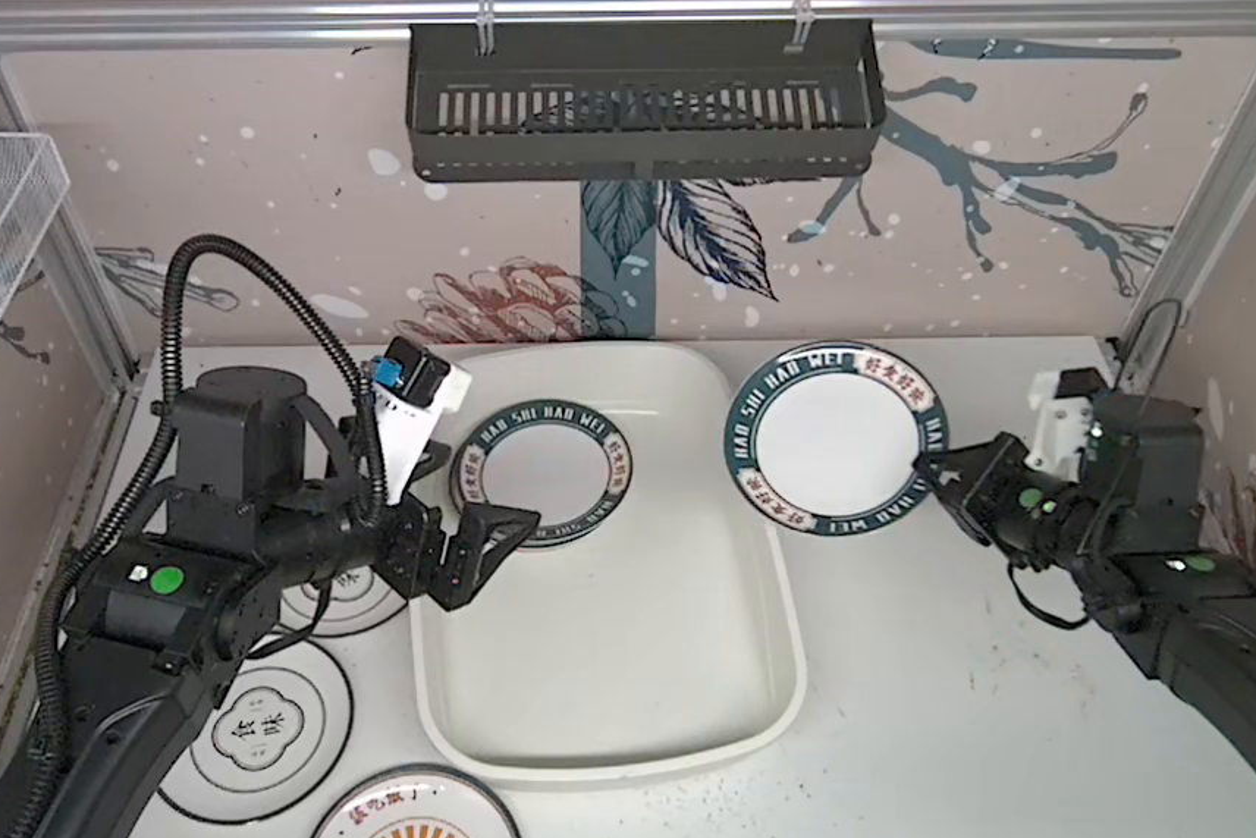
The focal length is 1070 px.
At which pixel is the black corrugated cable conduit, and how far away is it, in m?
(12, 791), 0.448 m
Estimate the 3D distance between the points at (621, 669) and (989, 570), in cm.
37.5
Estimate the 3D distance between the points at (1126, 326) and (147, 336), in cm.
114.7
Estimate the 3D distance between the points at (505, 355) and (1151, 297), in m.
0.74
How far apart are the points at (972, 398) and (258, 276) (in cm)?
87.7
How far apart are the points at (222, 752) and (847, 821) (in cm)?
53.9
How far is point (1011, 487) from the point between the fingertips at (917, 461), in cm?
11.1
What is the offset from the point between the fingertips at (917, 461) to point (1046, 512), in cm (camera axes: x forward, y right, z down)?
-13.3, 4.5, 3.3
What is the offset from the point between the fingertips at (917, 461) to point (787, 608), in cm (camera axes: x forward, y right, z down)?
5.6, -9.4, 12.7
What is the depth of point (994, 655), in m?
0.99
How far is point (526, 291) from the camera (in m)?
1.22
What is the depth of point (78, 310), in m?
1.20
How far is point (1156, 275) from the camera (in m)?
1.20
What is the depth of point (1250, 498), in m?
1.07
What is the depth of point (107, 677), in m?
0.48
